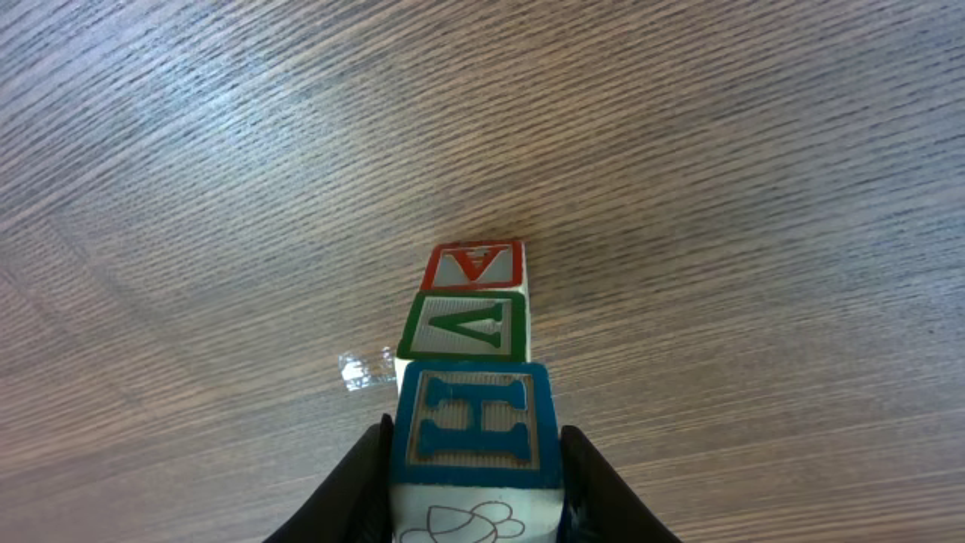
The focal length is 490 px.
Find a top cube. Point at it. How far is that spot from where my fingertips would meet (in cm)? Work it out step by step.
Where the fingertips would meet: at (476, 450), depth ~ 9.5 cm
Top cube: at (474, 264), depth ~ 14.6 cm
Ahead = object depth - fingertip depth = 14.6 - 9.5 = 5.1 cm
Right of the fingertips ~ -0.1 cm
Down from the fingertips ~ -3.6 cm
Distance = sqrt(ahead**2 + right**2 + down**2) = sqrt(5.1**2 + (-0.1)**2 + (-3.6)**2) = 6.2 cm
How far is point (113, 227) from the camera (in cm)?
17.2
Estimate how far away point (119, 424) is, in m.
0.22
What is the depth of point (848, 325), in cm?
16.6
